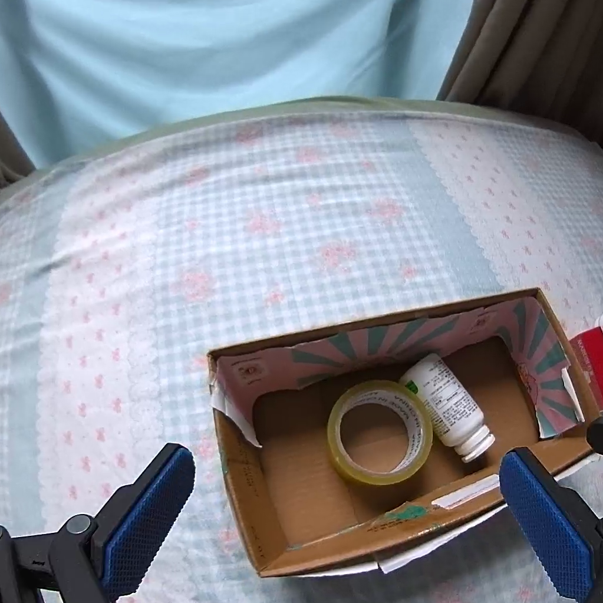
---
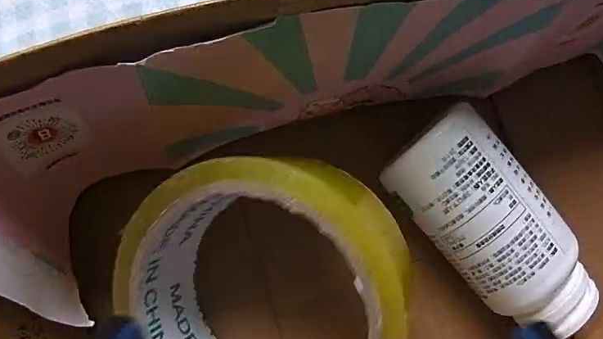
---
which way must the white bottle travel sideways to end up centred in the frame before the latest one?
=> left
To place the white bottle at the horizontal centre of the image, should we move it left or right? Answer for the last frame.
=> left
